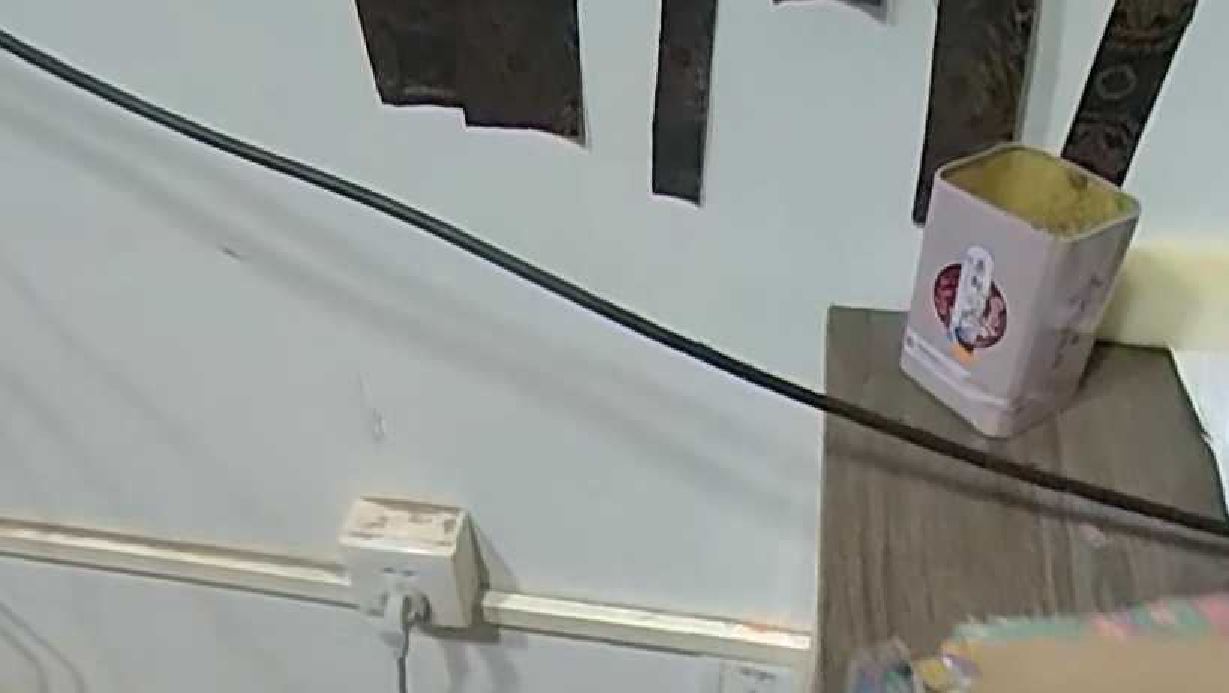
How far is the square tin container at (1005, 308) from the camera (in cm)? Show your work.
Edge pixels: (1062, 158), (968, 423)
Actual span ~ 12.8 cm
Span in pixels = sqrt((1062 - 968)**2 + (423 - 158)**2) = 281 px
Focal length ~ 1070 px
Distance = focal length * actual span / span in pixels = 1070 * 12.8 / 281 = 48.7 cm
